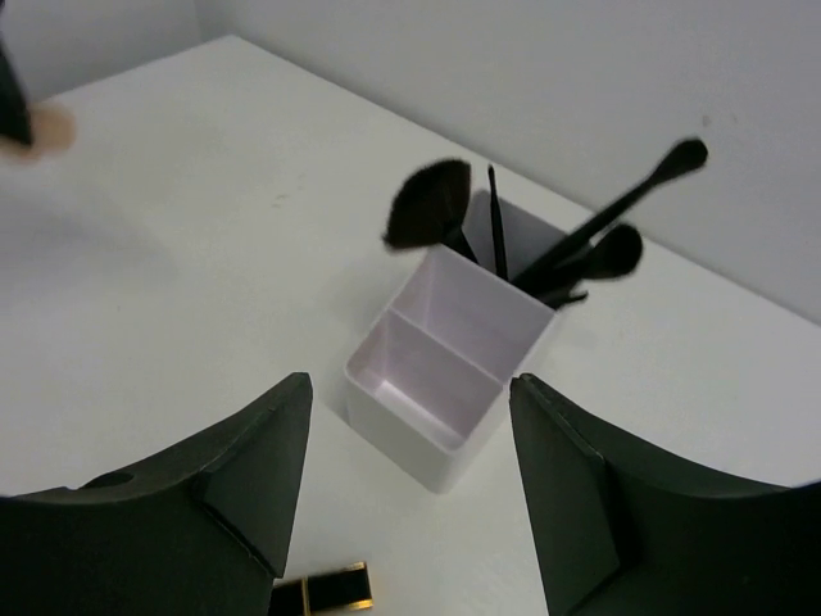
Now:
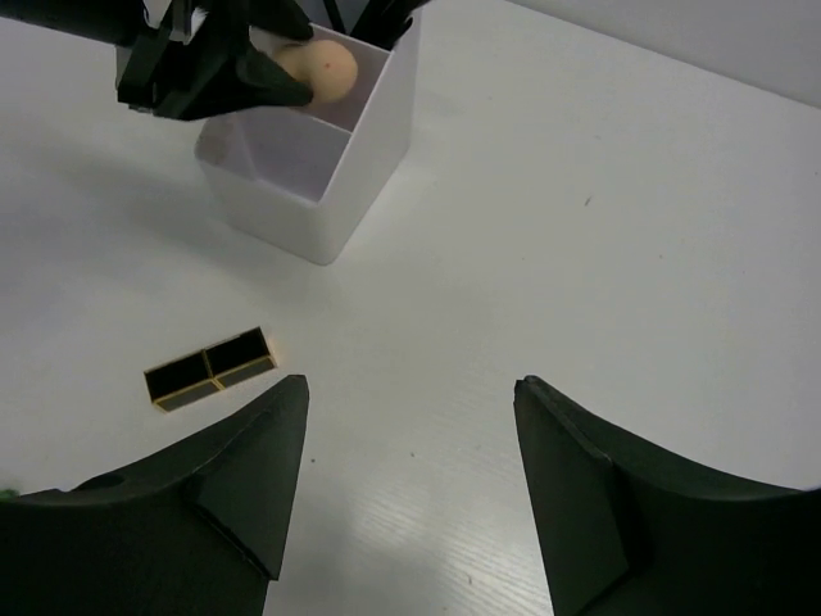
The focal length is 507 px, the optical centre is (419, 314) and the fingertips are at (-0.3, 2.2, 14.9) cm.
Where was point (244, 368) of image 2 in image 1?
[341, 612]
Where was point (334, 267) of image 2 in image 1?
[448, 497]
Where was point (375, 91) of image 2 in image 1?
[533, 352]
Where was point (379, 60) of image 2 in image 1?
[541, 318]
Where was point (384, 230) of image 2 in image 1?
[504, 465]
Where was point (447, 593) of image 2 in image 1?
out of view
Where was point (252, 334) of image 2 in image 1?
[356, 572]
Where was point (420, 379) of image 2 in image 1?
out of view
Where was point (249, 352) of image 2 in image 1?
[349, 594]
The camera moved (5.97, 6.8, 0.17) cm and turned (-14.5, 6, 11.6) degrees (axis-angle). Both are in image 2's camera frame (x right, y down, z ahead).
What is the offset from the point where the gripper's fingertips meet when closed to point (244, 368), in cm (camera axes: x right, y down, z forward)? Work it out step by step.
Match in image 1: (341, 612)
Lens distortion: small
Without the rotation = (341, 612) rotated by (14.5, -6, -11.6) degrees = (341, 476)
Disparity in y = 476 − 368 = 108 px
Pixels from centre = 476 − 314 = 162 px
Depth = (focal length × move down − pixels from centre × move ahead) ÷ disparity = (507 × 6.8 − 162 × 0.17) ÷ 108 = (3447.6 − 27.54) ÷ 108 = 3420.06 ÷ 108 = 31.7 cm
Right of the camera = (x − centre x) × depth ÷ focal length = (244 − 419) × 31.7 ÷ 507 = -10.9 cm
Down from the camera = (y − centre y) × depth ÷ focal length = (368 − 314) × 31.7 ÷ 507 = 3.4 cm
From the fingertips = (right, down, depth) − fingertips = (-10.9, 3.4, 31.7) − (-0.3, 2.2, 14.9) = (-10.6, 1.2, 16.8) cm
Between the fingers? no
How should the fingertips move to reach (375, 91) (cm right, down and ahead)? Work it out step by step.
Match in image 1: (533, 352)
Lens distortion: small
Without the rotation = (533, 352) rotated by (14.5, -6, -11.6) degrees = (472, 205)
Disparity in y = 205 − 91 = 114 px
Pixels from centre = 205 − 314 = -109 px
Depth = (focal length × move down − pixels from centre × move ahead) ÷ disparity = (507 × 6.8 − (-109) × 0.17) ÷ 114 = (3447.6 − (-18.53)) ÷ 114 = 3466.13 ÷ 114 = 30.4 cm
Right of the camera = (x − centre x) × depth ÷ focal length = (375 − 419) × 30.4 ÷ 507 = -2.6 cm
Down from the camera = (y − centre y) × depth ÷ focal length = (91 − 314) × 30.4 ÷ 507 = -13.4 cm
From the fingertips = (right, down, depth) − fingertips = (-2.6, -13.4, 30.4) − (-0.3, 2.2, 14.9) = (-2.3, -15.6, 15.5) cm
Between the fingers? no
